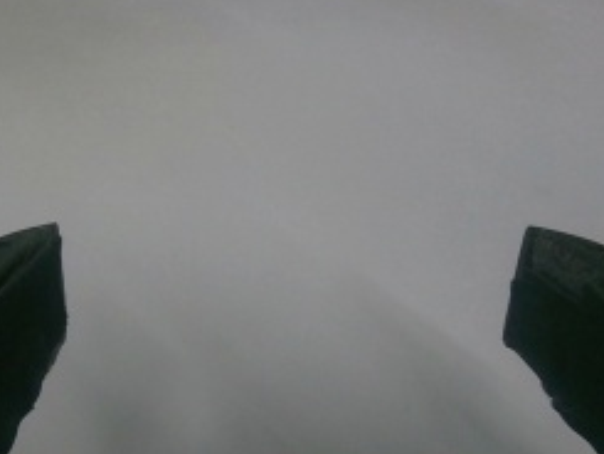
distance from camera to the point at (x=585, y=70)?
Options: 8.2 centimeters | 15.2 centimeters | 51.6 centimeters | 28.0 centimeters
28.0 centimeters

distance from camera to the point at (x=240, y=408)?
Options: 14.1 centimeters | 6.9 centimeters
14.1 centimeters

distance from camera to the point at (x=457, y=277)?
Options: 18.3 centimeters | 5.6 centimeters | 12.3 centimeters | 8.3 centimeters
18.3 centimeters

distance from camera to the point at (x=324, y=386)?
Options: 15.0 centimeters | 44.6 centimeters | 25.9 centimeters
15.0 centimeters

